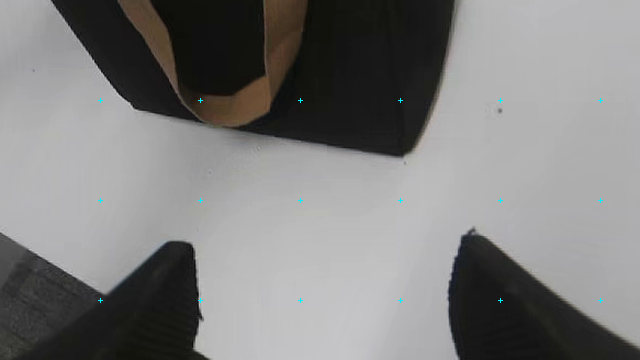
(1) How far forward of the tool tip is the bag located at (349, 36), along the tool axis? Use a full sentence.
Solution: The approach depth from the fingertips to the bag located at (349, 36) is about 20.2 centimetres.
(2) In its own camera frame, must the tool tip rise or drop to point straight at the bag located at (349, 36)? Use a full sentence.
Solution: Judging by the wrist camera, the tool tip reaches alignment with the bag located at (349, 36) by moving up.
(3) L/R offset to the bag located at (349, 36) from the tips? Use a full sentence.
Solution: The off-center distance of the bag located at (349, 36) from the gripper centerline is 1.8 centimetres right.
